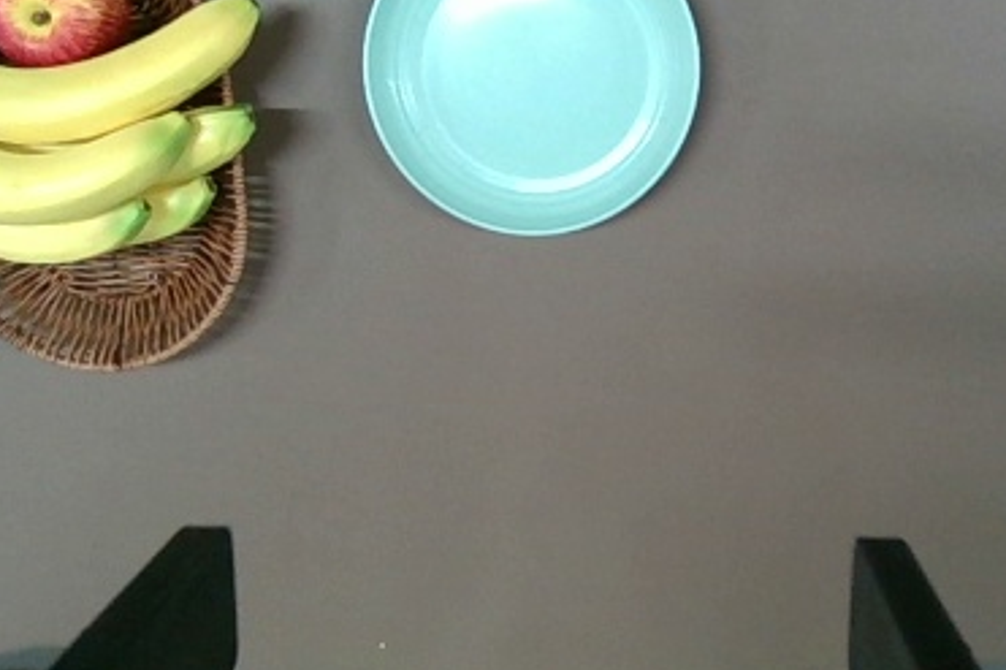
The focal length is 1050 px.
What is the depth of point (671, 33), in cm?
61.8
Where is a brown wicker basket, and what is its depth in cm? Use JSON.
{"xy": [117, 310], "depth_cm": 66.9}
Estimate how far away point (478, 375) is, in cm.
67.9
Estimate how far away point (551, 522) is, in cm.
69.6
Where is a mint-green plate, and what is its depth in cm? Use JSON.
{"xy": [532, 39], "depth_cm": 63.3}
